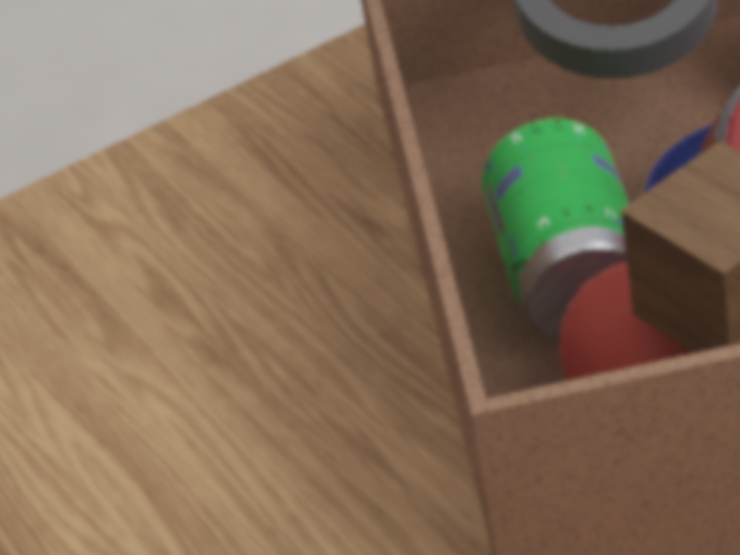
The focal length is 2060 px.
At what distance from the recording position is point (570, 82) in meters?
1.14

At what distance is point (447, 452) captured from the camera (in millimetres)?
938

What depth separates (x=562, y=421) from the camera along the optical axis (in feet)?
2.60

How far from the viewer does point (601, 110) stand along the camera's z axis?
1.11 metres

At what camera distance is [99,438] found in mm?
983
